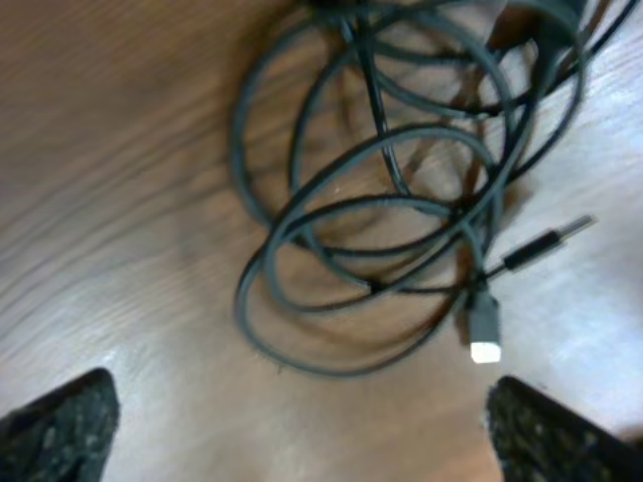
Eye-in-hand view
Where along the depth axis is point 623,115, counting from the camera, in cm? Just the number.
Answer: 17.1
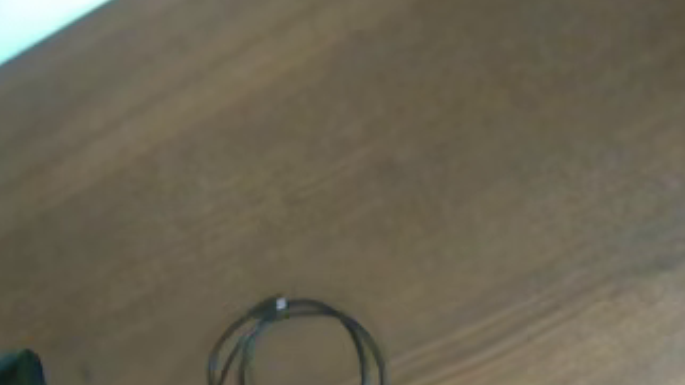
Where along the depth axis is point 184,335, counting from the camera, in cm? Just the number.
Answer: 54.6
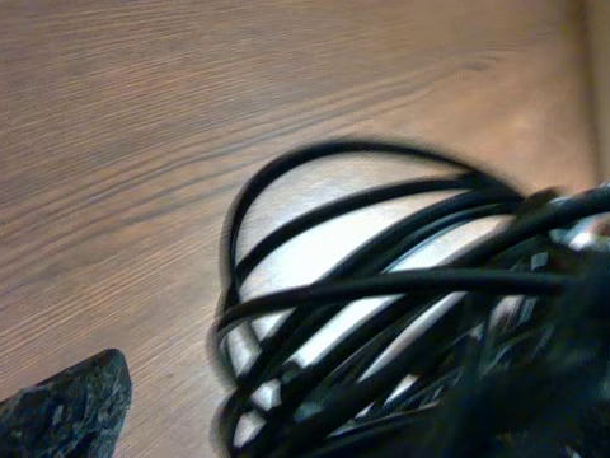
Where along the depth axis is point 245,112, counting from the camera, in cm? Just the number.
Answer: 27.3
